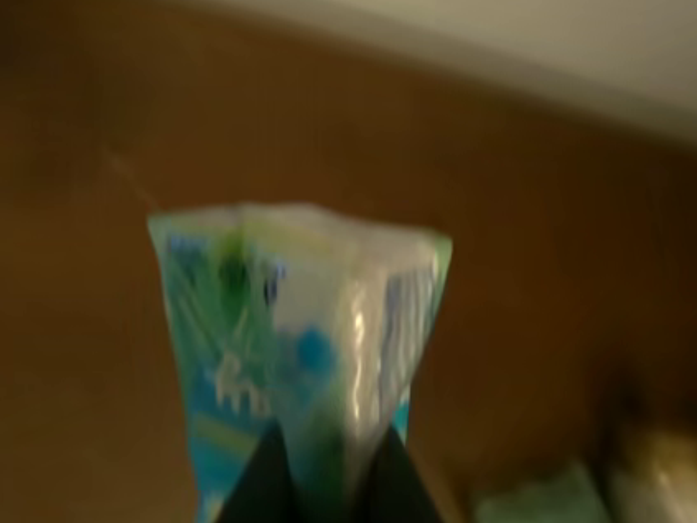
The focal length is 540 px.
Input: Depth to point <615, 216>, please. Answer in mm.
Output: The depth is 349 millimeters.
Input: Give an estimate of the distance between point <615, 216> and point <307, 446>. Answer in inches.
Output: roughly 12.9 inches
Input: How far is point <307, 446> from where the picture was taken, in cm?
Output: The camera is 7.7 centimeters from point <307, 446>.
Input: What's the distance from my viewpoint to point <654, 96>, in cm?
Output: Looks like 35.3 centimeters.
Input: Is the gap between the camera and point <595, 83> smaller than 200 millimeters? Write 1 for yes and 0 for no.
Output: 0
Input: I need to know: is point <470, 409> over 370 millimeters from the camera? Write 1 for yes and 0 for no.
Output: 0
